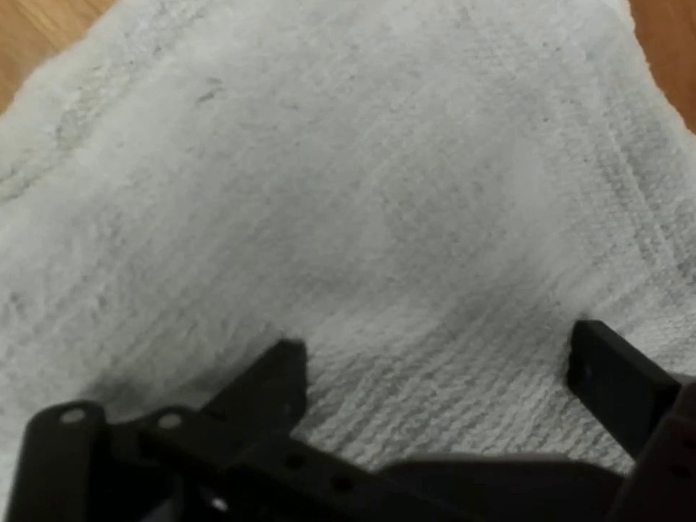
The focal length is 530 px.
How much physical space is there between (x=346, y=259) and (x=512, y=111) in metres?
0.061

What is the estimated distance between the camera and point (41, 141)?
128 millimetres

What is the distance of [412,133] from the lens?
14.3 cm

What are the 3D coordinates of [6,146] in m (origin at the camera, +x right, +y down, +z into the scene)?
(-0.084, -0.028, 0.127)

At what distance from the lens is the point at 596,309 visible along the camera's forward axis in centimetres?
15.7

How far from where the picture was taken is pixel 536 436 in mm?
154

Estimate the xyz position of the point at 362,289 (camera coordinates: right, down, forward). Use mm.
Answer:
(4, 8, 144)

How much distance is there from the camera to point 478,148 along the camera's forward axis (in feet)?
0.479

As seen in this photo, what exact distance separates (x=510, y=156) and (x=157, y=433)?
113 mm

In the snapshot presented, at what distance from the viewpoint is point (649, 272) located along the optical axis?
0.159m

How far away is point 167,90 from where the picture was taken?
0.430 ft

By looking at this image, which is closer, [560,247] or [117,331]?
[117,331]

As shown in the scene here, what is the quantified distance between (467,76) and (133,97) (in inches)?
3.43

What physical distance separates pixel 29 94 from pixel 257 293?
74 mm

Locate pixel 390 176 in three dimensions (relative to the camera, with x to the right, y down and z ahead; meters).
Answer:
(0.011, -0.022, 0.142)

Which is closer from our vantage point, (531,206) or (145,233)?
(145,233)

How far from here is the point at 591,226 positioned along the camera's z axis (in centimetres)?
15.5

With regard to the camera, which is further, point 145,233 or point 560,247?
point 560,247

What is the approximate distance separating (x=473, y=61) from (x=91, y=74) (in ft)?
0.323

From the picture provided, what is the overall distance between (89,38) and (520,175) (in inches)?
4.60

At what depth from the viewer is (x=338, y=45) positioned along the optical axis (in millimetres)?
139
